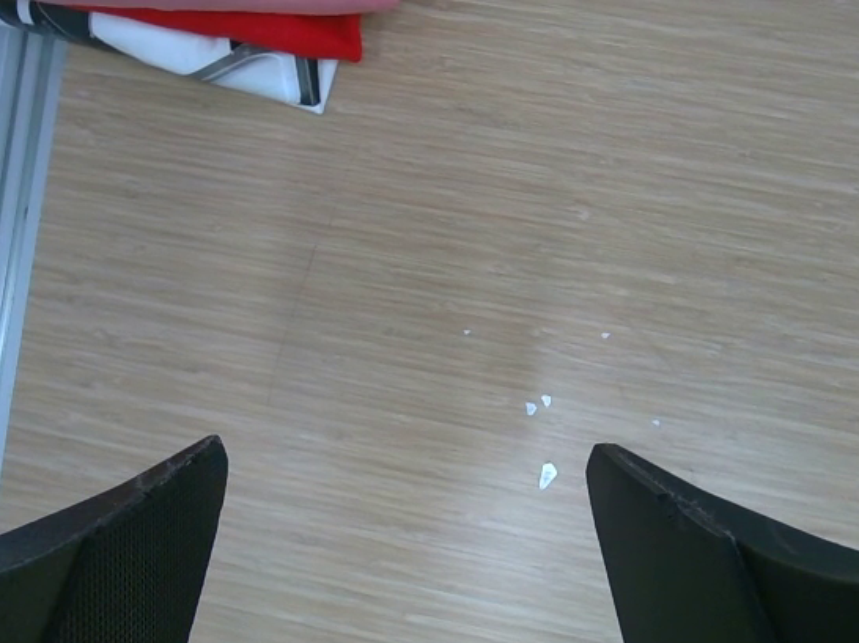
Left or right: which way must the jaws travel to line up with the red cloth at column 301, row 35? left
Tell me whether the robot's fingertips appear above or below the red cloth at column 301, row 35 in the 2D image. below
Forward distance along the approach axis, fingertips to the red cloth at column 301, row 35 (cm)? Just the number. 28.3
